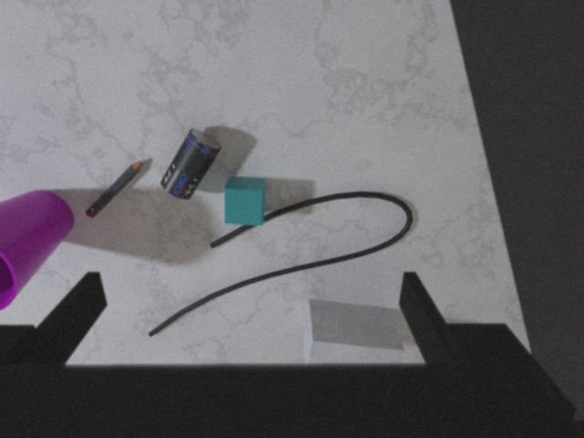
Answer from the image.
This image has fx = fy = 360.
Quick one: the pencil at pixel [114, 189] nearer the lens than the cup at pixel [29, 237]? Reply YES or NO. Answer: NO
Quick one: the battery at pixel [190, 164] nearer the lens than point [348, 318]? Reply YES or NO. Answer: YES
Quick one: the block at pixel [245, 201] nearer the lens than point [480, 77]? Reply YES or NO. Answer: YES
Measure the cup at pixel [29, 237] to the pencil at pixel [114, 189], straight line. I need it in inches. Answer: 3.4 in
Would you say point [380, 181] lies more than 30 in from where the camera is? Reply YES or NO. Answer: NO
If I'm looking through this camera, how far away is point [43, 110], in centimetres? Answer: 34.4 cm
